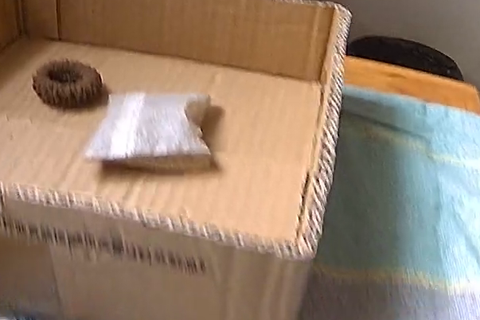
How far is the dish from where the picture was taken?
no dish in view
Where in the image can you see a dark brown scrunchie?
x=68, y=83
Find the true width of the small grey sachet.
5.8cm
